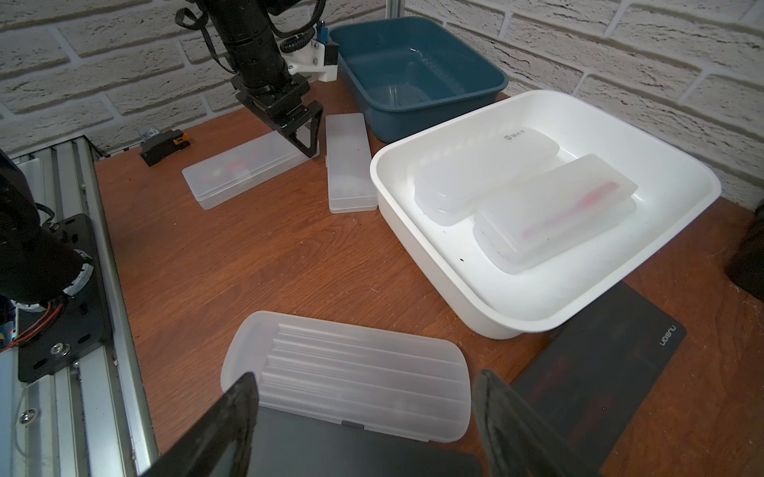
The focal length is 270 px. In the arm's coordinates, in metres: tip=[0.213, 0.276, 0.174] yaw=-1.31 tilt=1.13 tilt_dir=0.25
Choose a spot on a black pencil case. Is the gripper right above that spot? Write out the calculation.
Black pencil case: at (352, 450)
Where the gripper would land: (366, 427)
Gap right in the picture ≈ -0.010 m
Gap up in the picture ≈ -0.013 m
Picture right, in the arm's axes = (cos(yaw), sin(yaw)) = (cos(-1.31), sin(-1.31)) = (0.258, -0.966)
Picture up, in the arm's axes = (-sin(yaw), cos(yaw)) = (0.966, 0.258)
Move = gap right × picture right + gap up × picture up = -0.010 × (0.258, -0.966) + (-0.013) × (0.966, 0.258) = (-0.015, 0.006) m
New position = tip + move = (0.213, 0.276) + (-0.015, 0.006) = (0.198, 0.282) m
Length of the move = √((-0.015)² + 0.006²) = 0.016 m
Lined up (within 0.02 m)? 0.016 < 0.02, so yes
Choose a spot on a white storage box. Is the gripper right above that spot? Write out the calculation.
White storage box: at (435, 256)
Where the gripper would land: (366, 427)
Gap right in the picture ≈ 0.061 m
Gap up in the picture ≈ 0.118 m
Picture right, in the arm's axes = (cos(yaw), sin(yaw)) = (cos(-1.31), sin(-1.31)) = (0.258, -0.966)
Picture up, in the arm's axes = (-sin(yaw), cos(yaw)) = (0.966, 0.258)
Move = gap right × picture right + gap up × picture up = 0.061 × (0.258, -0.966) + 0.118 × (0.966, 0.258) = (0.130, -0.028) m
New position = tip + move = (0.213, 0.276) + (0.130, -0.028) = (0.343, 0.248) m
Length of the move = √(0.130² + (-0.028)²) = 0.133 m
Lined up (within 0.02 m)? 0.133 ≥ 0.02, so no
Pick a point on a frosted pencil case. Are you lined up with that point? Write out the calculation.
Frosted pencil case: at (244, 171)
Where the gripper would land: (366, 427)
Gap right in the picture ≈ -0.182 m
Gap up in the picture ≈ 0.291 m
Picture right, in the arm's axes = (cos(yaw), sin(yaw)) = (cos(-1.31), sin(-1.31)) = (0.258, -0.966)
Picture up, in the arm's axes = (-sin(yaw), cos(yaw)) = (0.966, 0.258)
Move = gap right × picture right + gap up × picture up = -0.182 × (0.258, -0.966) + 0.291 × (0.966, 0.258) = (0.234, 0.251) m
New position = tip + move = (0.213, 0.276) + (0.234, 0.251) = (0.447, 0.527) m
Length of the move = √(0.234² + 0.251²) = 0.343 m
Lined up (within 0.02 m)? 0.343 ≥ 0.02, so no
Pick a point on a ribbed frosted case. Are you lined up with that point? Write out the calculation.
Ribbed frosted case: at (346, 371)
Where the gripper would land: (366, 427)
Gap right in the picture ≈ -0.018 m
Gap up in the picture ≈ 0.039 m
Picture right, in the arm's axes = (cos(yaw), sin(yaw)) = (cos(-1.31), sin(-1.31)) = (0.258, -0.966)
Picture up, in the arm's axes = (-sin(yaw), cos(yaw)) = (0.966, 0.258)
Move = gap right × picture right + gap up × picture up = -0.018 × (0.258, -0.966) + 0.039 × (0.966, 0.258) = (0.033, 0.027) m
New position = tip + move = (0.213, 0.276) + (0.033, 0.027) = (0.246, 0.303) m
Length of the move = √(0.033² + 0.027²) = 0.043 m
Lined up (within 0.02 m)? 0.043 ≥ 0.02, so no
